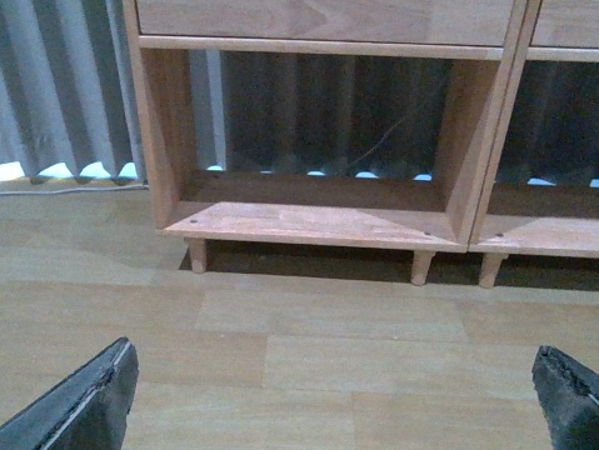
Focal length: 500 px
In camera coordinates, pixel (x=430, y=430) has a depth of 71.9 centimeters.
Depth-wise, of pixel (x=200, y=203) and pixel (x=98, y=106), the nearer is pixel (x=200, y=203).
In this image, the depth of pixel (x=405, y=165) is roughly 117.5 centimeters.
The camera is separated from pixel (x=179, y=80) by 96.5 centimeters.
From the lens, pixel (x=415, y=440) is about 70.2 centimeters away.
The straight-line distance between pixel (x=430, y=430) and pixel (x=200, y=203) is 62.5 centimeters.
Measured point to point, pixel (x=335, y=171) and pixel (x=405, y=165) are 16.3 centimeters apart.
